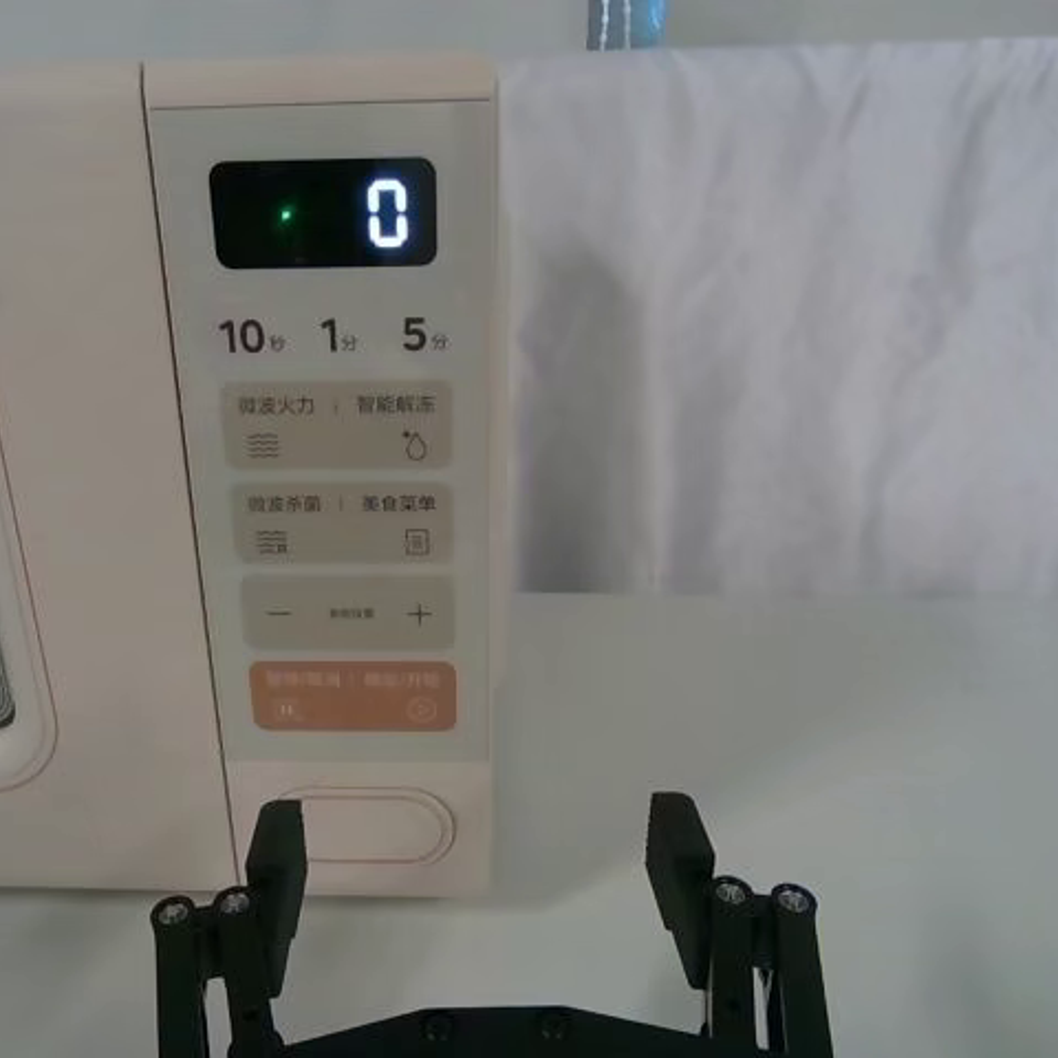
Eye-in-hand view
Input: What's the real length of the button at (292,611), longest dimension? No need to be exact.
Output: Judging from the image, the button at (292,611) is about 6cm long.
